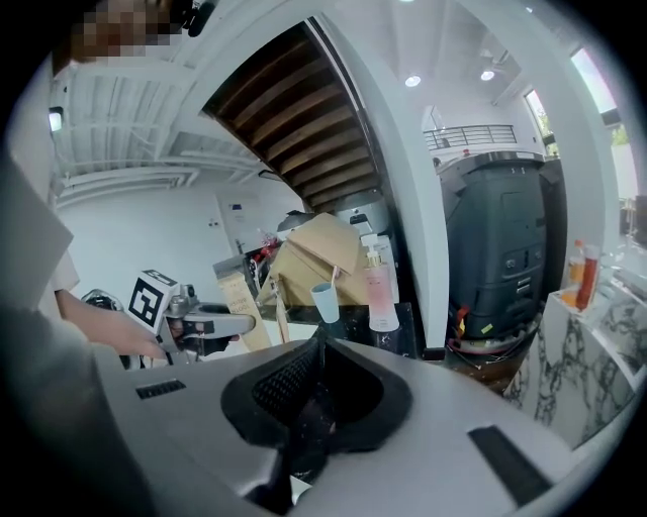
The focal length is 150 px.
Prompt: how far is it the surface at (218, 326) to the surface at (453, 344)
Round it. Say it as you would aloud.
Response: Forty-three inches.

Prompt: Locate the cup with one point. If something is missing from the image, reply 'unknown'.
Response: (326, 301)

